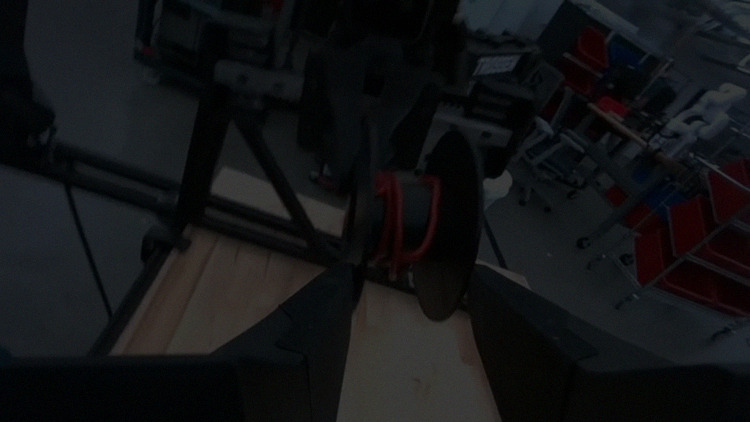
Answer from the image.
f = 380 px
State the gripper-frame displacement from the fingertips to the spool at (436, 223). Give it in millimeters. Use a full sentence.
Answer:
The hand-frame displacement from the fingertips to the spool at (436, 223) is 8 mm to the right, 11 mm up and 14 mm forward.
